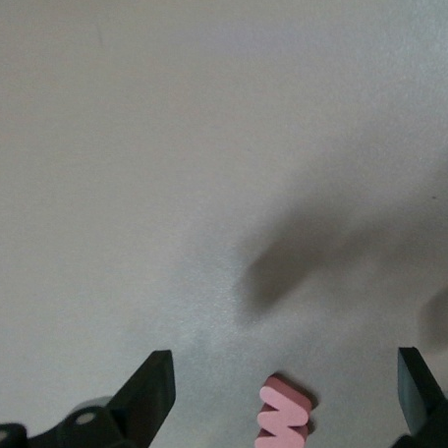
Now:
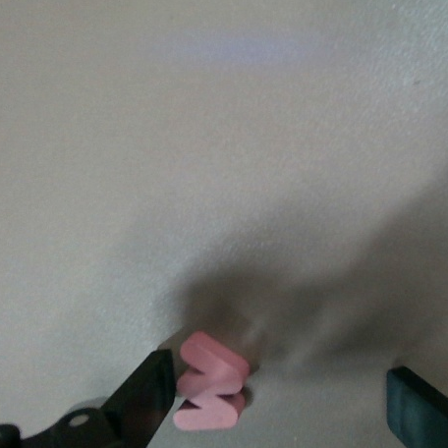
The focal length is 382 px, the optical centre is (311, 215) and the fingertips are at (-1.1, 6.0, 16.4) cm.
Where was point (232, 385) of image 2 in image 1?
[300, 419]
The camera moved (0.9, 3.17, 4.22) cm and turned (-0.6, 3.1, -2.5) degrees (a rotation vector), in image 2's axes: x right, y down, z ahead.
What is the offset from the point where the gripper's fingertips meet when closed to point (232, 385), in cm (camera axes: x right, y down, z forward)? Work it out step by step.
In image 1: (300, 419)
Lens distortion: small
Corrected for the turn = (300, 419) rotated by (0.6, -3.1, 2.5) degrees = (271, 413)
Shift in x = 271 - 232 = 39 px
Pixels from centre = 271 - 311 = -40 px
Depth = (focal length · move right - pixels from centre · move ahead) / shift = (382 · 0.9 - (-40) · 4.22) / 39 = (343.8 - (-168.8)) / 39 = 512.6 / 39 = 13.1 cm
Right of the camera = (x - centre x) · depth / focal length = (232 - 311) · 13.1 / 382 = -2.7 cm
Down from the camera = (y - centre y) · depth / focal length = (385 - 215) · 13.1 / 382 = 5.8 cm
Offset = (right, down, depth) - fingertips = (-2.7, 5.8, 13.1) - (-1.1, 6.0, 16.4) = (-1.6, -0.2, -3.3) cm
Between the fingers? maybe
